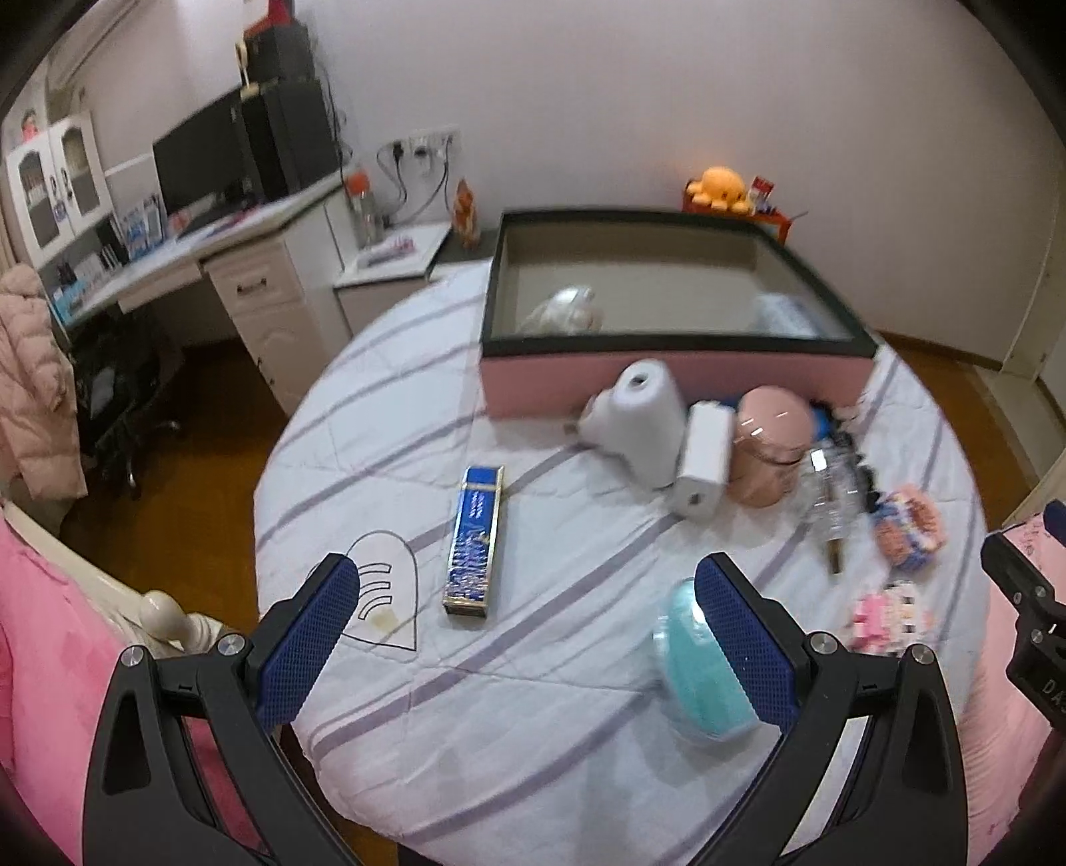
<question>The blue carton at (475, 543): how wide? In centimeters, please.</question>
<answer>about 2.1 cm</answer>
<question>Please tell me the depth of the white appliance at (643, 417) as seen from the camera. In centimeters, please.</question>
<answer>about 19.5 cm</answer>
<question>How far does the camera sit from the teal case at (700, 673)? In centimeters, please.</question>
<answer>about 12.3 cm</answer>
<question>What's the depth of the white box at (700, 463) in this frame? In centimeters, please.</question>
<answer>about 18.2 cm</answer>
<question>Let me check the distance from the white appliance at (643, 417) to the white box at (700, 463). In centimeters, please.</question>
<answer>about 3.6 cm</answer>
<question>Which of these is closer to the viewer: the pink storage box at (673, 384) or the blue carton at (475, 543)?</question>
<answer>the blue carton</answer>
